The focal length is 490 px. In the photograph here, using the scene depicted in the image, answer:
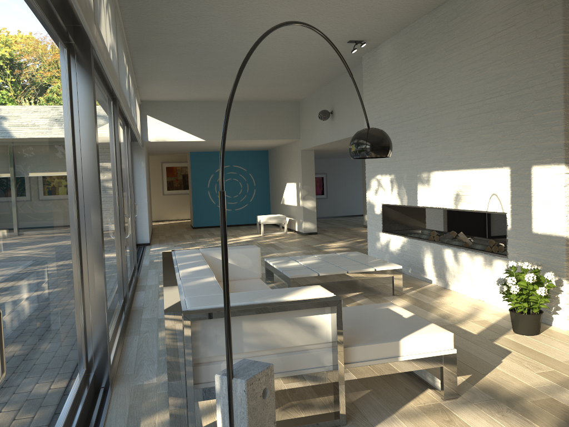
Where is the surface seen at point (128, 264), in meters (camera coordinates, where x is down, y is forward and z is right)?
(0.67, 5.69, -1.81)

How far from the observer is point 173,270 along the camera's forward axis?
11.4 ft

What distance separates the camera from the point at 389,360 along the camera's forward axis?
2609mm

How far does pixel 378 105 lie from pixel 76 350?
527cm

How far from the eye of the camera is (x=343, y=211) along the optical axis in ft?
53.7

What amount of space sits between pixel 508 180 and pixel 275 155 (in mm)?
9619

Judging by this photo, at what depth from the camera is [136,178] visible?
10377 mm

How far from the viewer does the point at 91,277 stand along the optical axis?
2996 millimetres

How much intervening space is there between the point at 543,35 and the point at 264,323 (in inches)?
127

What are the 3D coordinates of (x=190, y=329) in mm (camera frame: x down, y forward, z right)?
(564, 2262, -432)

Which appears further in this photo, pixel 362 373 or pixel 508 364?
pixel 508 364

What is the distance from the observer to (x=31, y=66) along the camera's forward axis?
2.05 m

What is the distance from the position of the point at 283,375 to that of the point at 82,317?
1.30 meters

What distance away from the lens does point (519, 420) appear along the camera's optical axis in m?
2.46

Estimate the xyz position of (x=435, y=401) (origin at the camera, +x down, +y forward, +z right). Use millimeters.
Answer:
(1064, 2697, 829)

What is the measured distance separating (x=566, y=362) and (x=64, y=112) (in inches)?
135

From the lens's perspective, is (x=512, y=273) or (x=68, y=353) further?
(x=512, y=273)

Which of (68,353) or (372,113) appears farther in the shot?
(372,113)

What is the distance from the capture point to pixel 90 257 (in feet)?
9.81

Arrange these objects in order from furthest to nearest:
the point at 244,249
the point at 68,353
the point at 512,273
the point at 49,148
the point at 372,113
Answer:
the point at 372,113, the point at 244,249, the point at 512,273, the point at 68,353, the point at 49,148

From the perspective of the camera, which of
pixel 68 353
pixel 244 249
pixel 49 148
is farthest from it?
pixel 244 249

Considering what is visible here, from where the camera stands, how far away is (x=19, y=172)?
5.87ft

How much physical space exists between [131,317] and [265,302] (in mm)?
2718
